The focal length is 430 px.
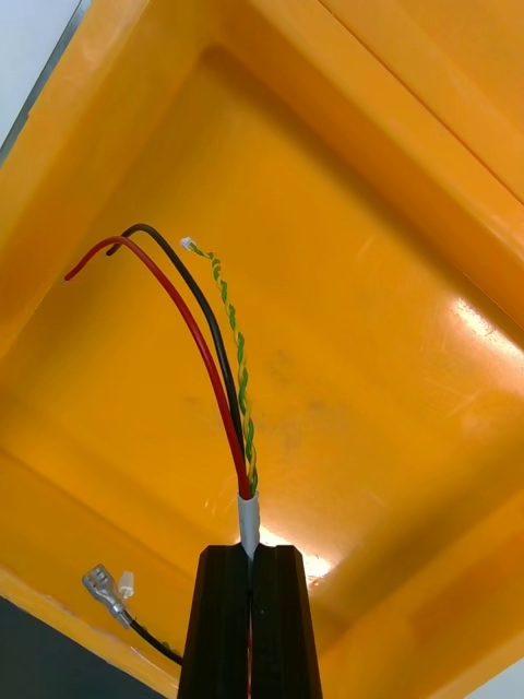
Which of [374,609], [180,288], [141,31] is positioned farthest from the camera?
[374,609]

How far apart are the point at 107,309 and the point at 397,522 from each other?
0.227m

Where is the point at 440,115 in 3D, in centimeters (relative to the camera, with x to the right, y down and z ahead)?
(6.7, -8.3, 15.2)

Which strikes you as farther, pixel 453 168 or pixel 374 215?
pixel 374 215

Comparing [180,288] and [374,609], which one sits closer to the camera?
[180,288]

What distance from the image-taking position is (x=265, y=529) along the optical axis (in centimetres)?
28.6

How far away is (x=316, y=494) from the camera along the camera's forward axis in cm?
27.7

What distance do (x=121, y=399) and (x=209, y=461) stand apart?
0.067 m

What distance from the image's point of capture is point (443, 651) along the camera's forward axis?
0.247 m

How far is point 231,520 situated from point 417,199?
22.2 cm

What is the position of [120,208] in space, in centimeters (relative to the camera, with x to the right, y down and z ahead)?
(-7.0, -7.5, 22.8)

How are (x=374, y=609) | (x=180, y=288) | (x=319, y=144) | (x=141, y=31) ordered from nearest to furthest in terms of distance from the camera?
(x=141, y=31)
(x=319, y=144)
(x=180, y=288)
(x=374, y=609)

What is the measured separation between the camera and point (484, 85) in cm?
20.4

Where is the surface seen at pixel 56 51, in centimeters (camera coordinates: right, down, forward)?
(-9.5, -14.4, 20.6)

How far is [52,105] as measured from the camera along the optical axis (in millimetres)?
155

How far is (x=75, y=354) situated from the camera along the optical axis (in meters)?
0.256

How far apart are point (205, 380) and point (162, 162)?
4.79 inches

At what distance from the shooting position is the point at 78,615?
23.7 centimetres

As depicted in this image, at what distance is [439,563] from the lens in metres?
0.286

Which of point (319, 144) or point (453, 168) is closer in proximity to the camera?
point (453, 168)

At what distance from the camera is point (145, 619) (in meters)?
0.262

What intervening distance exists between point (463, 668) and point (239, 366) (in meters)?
0.205

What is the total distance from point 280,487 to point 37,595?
0.490 ft
